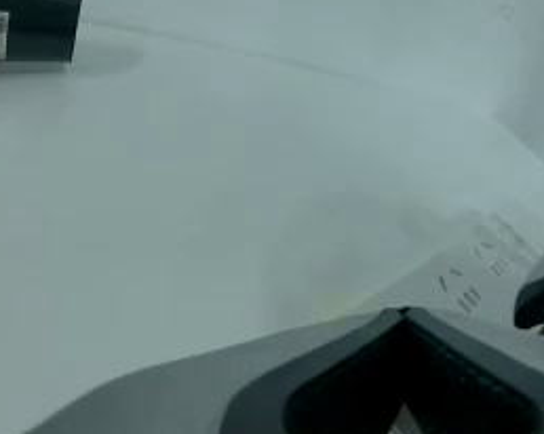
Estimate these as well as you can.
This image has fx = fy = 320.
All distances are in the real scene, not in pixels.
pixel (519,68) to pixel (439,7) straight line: 269mm.
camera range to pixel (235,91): 270mm.
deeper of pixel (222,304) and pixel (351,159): Pixel (351,159).
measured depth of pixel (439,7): 313mm.
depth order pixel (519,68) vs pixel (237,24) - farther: Pixel (519,68).
